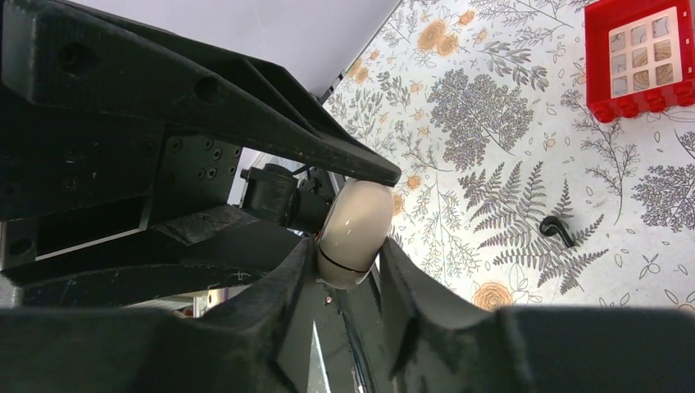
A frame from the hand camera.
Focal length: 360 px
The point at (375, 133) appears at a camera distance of 52.8 centimeters.
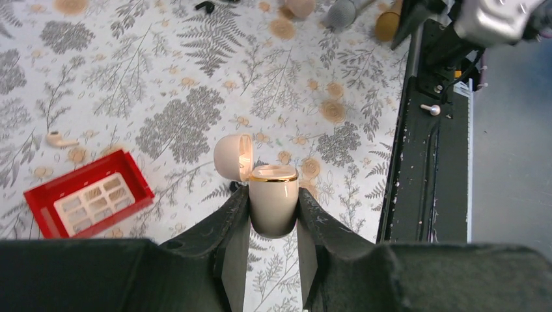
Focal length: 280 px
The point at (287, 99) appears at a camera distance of 42.5 centimeters.
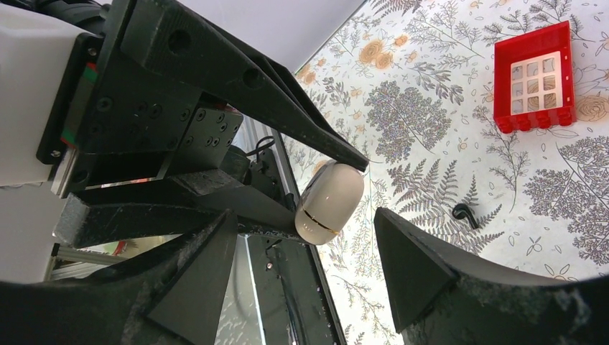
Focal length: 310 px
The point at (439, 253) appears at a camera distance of 8.8 centimeters.
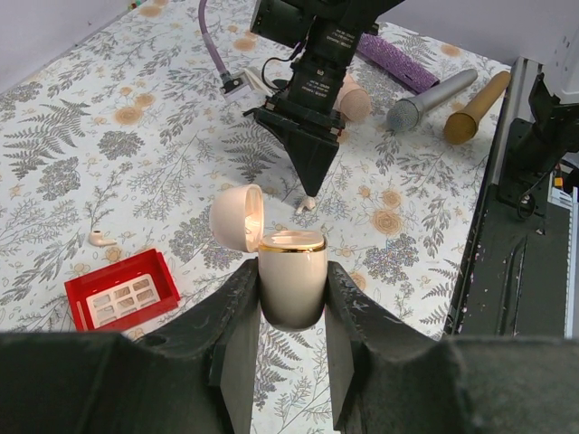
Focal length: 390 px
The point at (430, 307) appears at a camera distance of 45.9 centimeters.
